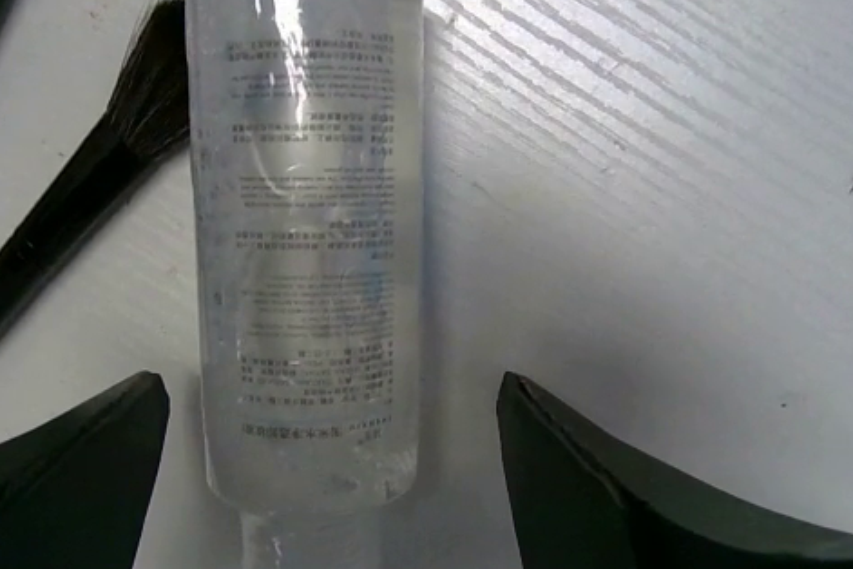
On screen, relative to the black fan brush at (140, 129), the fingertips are lower.
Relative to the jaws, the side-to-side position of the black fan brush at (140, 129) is 4.0 centimetres left.
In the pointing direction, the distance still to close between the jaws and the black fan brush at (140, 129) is 4.1 centimetres.
